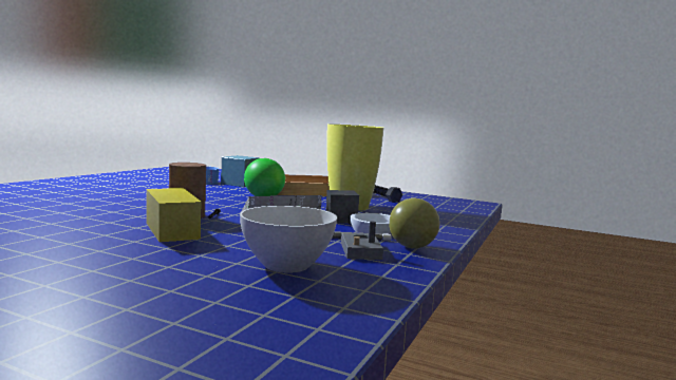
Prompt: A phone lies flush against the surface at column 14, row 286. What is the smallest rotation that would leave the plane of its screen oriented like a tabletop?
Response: 0 deg.

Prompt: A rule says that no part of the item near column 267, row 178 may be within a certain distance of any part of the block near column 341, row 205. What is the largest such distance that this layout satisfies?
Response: 4.8 inches.

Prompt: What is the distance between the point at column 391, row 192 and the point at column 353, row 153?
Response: 5.7 inches.

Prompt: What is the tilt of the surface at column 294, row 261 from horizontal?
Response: 54 deg.

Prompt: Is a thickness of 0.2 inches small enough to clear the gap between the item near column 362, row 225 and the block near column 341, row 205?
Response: Yes.

